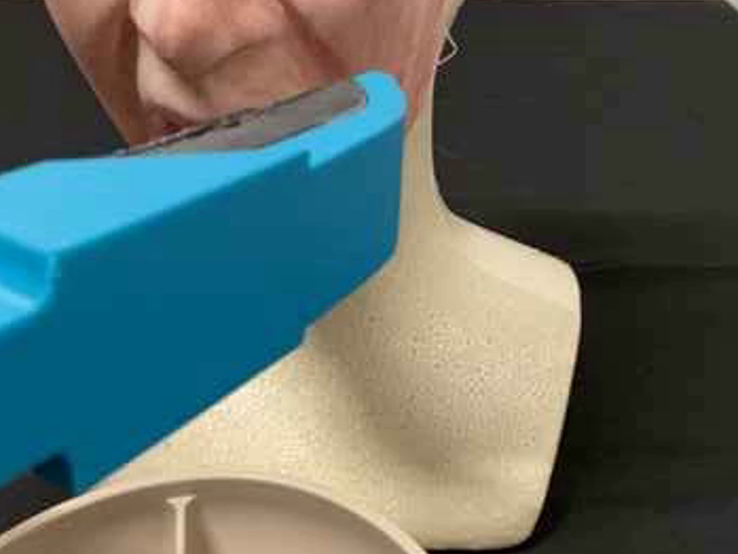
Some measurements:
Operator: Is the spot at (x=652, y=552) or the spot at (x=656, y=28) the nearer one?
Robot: It looks like the spot at (x=652, y=552) is nearer.
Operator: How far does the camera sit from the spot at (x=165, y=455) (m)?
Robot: 0.352 meters from the camera.
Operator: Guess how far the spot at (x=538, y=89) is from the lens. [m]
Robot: Close to 0.701 meters.
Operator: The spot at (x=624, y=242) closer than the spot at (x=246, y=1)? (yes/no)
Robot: no
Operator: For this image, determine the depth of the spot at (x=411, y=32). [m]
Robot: I'd say 0.230 meters.
